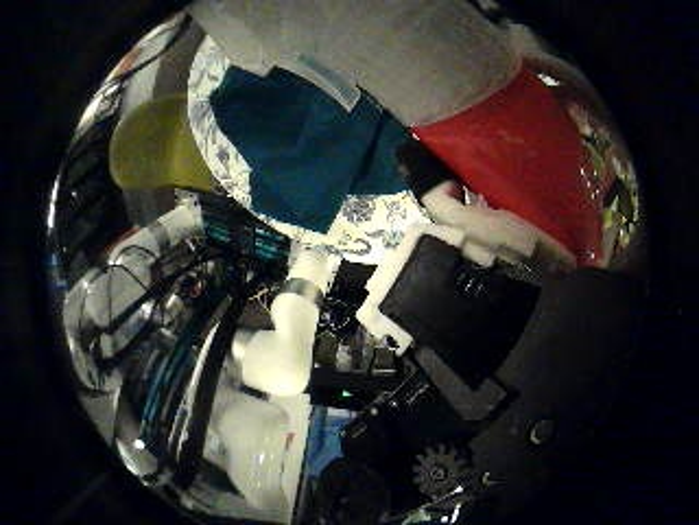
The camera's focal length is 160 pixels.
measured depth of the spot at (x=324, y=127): 20.2cm
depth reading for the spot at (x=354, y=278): 150.1cm
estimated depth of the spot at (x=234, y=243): 46.7cm
